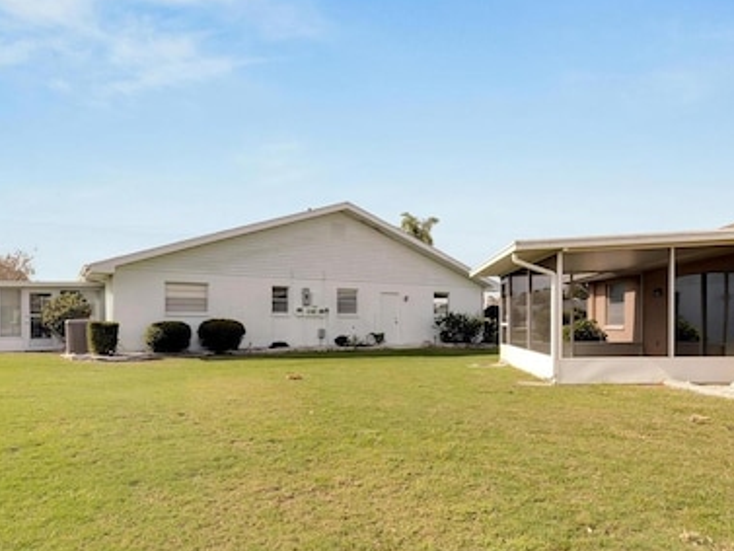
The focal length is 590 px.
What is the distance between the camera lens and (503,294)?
1854 cm

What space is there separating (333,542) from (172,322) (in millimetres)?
16934

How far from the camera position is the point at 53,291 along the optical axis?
76.9 ft

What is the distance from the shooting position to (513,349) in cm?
1616

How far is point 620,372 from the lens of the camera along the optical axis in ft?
37.0

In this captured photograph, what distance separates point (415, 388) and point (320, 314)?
1245cm

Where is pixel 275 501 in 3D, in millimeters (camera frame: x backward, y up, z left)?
(-4646, -1796, 726)

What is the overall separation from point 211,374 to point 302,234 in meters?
9.80

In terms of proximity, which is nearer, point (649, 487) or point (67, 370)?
point (649, 487)

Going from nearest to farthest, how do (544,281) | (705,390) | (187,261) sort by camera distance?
(705,390)
(544,281)
(187,261)

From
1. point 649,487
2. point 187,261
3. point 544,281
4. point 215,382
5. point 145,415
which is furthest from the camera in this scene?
point 187,261

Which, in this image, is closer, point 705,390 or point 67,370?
point 705,390

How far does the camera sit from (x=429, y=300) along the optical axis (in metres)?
25.2

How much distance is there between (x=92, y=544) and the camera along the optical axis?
3.90 meters

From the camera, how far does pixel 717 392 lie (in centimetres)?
981

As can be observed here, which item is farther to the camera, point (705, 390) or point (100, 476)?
point (705, 390)

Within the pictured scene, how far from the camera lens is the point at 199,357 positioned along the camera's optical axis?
19.0 metres

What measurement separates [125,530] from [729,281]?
1414cm

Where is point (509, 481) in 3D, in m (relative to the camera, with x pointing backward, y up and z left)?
(-5.01, -1.78, -1.22)

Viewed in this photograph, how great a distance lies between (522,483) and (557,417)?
3.07m

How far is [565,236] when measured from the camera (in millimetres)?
11280

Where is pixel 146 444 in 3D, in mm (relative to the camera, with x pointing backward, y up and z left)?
(-6412, -1855, 2400)

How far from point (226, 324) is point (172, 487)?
50.7 feet
